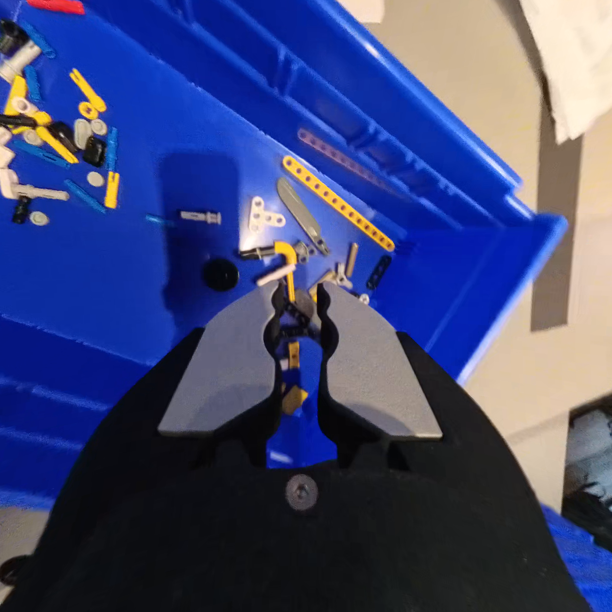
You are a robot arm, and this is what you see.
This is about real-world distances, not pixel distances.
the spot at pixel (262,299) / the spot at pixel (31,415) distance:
126 millimeters
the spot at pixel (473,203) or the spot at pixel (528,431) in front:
The spot at pixel (473,203)
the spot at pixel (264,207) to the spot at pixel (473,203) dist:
126 millimeters
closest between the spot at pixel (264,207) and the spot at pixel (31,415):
The spot at pixel (31,415)
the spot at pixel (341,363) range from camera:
83 millimeters
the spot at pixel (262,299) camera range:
110 millimeters
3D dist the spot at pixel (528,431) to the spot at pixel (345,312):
542 millimeters
